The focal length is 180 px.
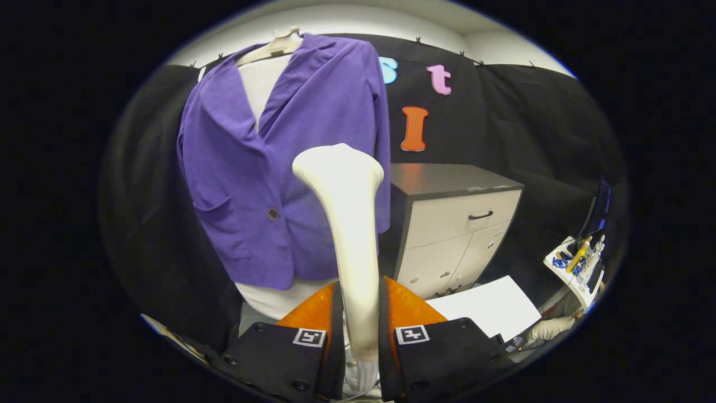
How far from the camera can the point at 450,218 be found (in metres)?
0.442

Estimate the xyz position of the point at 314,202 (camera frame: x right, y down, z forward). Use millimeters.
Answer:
(-85, -12, 319)

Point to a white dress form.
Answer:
[263,84]

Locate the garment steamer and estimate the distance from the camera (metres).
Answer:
(347, 224), 0.132 metres

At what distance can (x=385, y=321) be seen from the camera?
0.079m

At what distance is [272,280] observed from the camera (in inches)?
13.17

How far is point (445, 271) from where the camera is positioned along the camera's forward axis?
0.592 meters

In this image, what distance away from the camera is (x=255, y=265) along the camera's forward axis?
324 millimetres

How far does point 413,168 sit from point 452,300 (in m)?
0.612

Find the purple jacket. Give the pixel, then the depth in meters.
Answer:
(279, 168), 0.277 meters

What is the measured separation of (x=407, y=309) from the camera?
0.295ft

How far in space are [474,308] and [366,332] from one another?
702mm

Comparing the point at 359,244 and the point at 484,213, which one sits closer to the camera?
the point at 359,244

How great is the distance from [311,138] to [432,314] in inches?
12.23

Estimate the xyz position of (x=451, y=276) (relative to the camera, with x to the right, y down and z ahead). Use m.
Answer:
(0.364, 0.315, 0.639)

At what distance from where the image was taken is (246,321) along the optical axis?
876 millimetres

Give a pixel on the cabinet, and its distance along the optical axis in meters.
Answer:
(458, 224), 0.466 meters

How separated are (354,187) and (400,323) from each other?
0.112 meters

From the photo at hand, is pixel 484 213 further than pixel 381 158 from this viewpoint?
Yes

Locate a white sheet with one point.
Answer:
(486, 305)

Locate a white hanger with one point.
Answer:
(277, 45)

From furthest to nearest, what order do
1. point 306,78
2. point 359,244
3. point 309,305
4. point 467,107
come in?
point 467,107 > point 306,78 > point 359,244 > point 309,305

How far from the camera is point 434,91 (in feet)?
2.901
